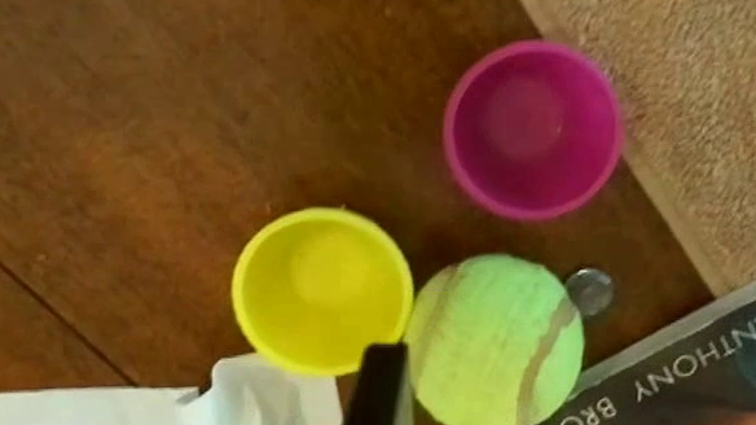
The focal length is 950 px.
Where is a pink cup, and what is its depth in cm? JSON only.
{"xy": [533, 117], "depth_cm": 34.0}
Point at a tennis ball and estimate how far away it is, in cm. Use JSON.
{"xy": [493, 337], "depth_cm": 30.4}
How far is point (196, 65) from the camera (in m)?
0.32
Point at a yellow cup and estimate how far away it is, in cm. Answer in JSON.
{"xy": [321, 276], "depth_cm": 34.7}
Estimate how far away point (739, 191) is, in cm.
35.5
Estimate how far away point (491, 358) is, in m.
0.30
